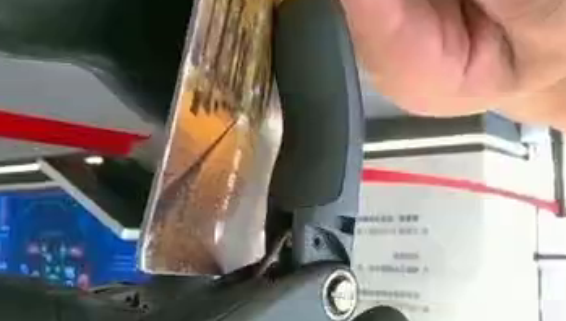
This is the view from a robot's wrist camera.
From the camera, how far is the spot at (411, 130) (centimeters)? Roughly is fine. roughly 534cm
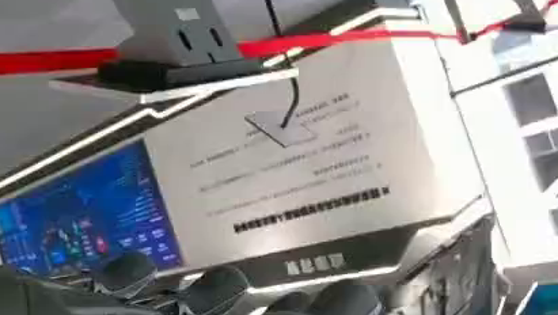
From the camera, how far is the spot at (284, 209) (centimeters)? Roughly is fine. roughly 584cm
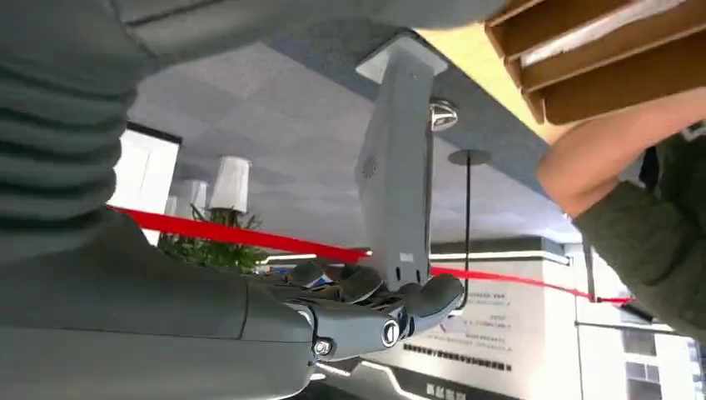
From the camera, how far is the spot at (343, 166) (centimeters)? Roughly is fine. roughly 290cm
